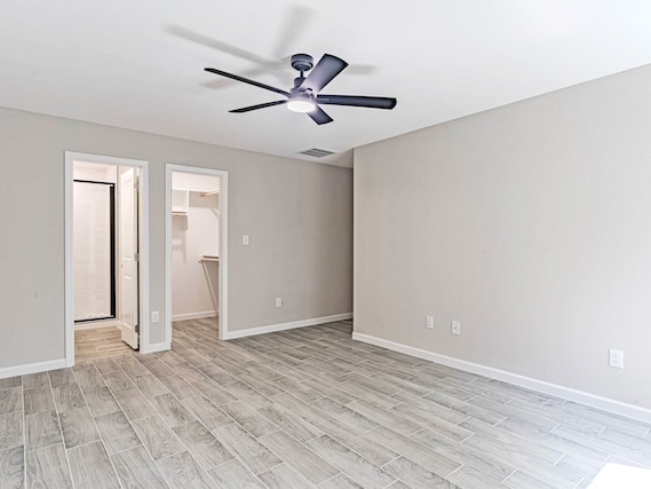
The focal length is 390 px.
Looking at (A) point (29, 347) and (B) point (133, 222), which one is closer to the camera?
(A) point (29, 347)

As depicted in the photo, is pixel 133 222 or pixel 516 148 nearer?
pixel 516 148

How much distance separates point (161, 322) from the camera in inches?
177

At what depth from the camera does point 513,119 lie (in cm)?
334

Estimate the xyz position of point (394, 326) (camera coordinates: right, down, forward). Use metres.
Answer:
(0.79, 0.95, 4.47)

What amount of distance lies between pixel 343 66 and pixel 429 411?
7.79 feet

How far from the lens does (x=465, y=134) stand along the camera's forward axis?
12.2 feet

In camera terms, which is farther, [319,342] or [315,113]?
[319,342]

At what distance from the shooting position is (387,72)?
9.16ft

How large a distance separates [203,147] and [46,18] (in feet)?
8.44

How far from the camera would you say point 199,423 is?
268cm

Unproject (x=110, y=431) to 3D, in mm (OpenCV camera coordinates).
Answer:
(-1383, 1203, 2576)

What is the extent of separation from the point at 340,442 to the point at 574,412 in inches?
68.7

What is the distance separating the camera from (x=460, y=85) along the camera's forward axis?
9.82 ft

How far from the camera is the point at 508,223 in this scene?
133 inches

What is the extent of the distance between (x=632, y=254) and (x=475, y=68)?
1.72 m

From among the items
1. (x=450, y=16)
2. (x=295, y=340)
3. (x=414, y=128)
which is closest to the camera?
(x=450, y=16)

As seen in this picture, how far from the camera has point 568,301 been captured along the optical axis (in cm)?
300

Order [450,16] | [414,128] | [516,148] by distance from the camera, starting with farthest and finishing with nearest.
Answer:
[414,128] → [516,148] → [450,16]

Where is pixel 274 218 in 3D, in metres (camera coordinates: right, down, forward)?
(-0.70, -0.36, 5.41)

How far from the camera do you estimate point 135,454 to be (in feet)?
7.53

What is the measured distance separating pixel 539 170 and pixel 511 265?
2.73ft

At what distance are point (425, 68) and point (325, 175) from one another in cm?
331
